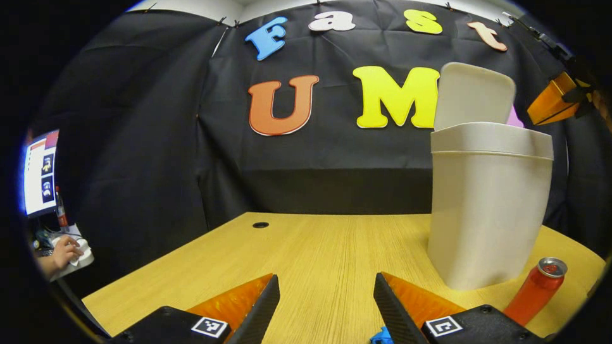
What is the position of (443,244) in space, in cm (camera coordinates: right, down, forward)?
(21.2, 12.3, 24.1)

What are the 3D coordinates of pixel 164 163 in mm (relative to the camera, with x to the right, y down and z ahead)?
(-504, -51, 594)

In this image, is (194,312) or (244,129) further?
(244,129)

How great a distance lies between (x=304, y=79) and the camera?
2.317 feet

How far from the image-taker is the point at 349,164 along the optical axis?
63.6cm

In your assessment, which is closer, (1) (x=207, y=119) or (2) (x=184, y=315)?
(2) (x=184, y=315)

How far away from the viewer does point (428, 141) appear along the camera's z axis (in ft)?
1.856

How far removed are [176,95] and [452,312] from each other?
927 millimetres

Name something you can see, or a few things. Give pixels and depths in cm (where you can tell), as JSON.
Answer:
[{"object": "white bin", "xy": [488, 208], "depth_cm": 16.0}, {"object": "lit screen", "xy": [40, 172]}, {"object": "wooden bench", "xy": [320, 260], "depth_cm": 33.5}]

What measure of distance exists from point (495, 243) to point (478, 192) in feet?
0.286

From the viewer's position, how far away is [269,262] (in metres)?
0.338

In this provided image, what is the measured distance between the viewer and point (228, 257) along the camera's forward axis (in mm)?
354

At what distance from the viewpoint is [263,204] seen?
2.311 feet

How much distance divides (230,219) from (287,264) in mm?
473

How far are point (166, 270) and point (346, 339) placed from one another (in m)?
0.344

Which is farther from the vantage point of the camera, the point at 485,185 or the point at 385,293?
the point at 485,185

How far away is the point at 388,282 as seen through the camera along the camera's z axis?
0.108 m

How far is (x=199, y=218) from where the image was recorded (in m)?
0.695
